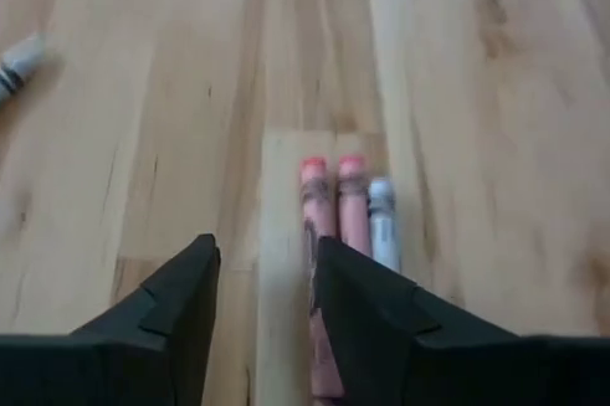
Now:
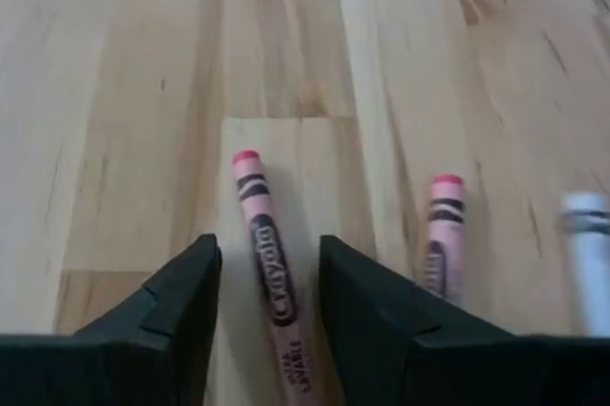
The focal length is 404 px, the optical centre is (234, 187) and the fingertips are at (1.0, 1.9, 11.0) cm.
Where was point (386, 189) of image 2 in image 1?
[410, 201]
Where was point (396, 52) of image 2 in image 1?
[422, 78]
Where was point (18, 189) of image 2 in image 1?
[75, 182]
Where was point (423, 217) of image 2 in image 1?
[441, 229]
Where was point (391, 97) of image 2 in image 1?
[416, 118]
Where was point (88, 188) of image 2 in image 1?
[141, 185]
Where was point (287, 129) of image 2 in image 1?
[322, 141]
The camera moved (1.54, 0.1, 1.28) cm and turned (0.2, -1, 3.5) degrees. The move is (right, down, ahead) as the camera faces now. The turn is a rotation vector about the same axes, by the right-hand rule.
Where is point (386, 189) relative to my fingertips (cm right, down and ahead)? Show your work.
Match in image 1: (410, 201)
Lens distortion: small
Without the rotation = (410, 201) rotated by (-0.2, 1, -3.5) degrees = (419, 191)
Parallax in x = 419 - 386 = 33 px
Pixels from centre = 419 - 234 = 185 px
Depth = (focal length * move right - pixels from centre * move ahead) / parallax = (404 * 1.54 - 185 * 1.28) / 33 = (622.16 - 236.8) / 33 = 385.36 / 33 = 11.7 cm
Right of the camera = (x - centre x) * depth / focal length = (386 - 234) * 11.7 / 404 = 4.4 cm
Down from the camera = (y - centre y) * depth / focal length = (189 - 187) * 11.7 / 404 = 0.1 cm
Offset = (right, down, depth) - fingertips = (4.4, 0.1, 11.7) - (1.0, 1.9, 11.0) = (3.4, -1.8, 0.7) cm
Between the fingers? maybe
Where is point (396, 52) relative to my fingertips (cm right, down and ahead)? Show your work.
Match in image 1: (422, 78)
Lens distortion: small
Without the rotation = (422, 78) rotated by (-0.2, 1, -3.5) degrees = (423, 67)
Parallax in x = 423 - 396 = 27 px
Pixels from centre = 423 - 234 = 189 px
Depth = (focal length * move right - pixels from centre * move ahead) / parallax = (404 * 1.54 - 189 * 1.28) / 27 = (622.16 - 241.92) / 27 = 380.24 / 27 = 14.1 cm
Right of the camera = (x - centre x) * depth / focal length = (396 - 234) * 14.1 / 404 = 5.7 cm
Down from the camera = (y - centre y) * depth / focal length = (52 - 187) * 14.1 / 404 = -4.7 cm
Offset = (right, down, depth) - fingertips = (5.7, -4.7, 14.1) - (1.0, 1.9, 11.0) = (4.7, -6.6, 3.1) cm
Between the fingers? no
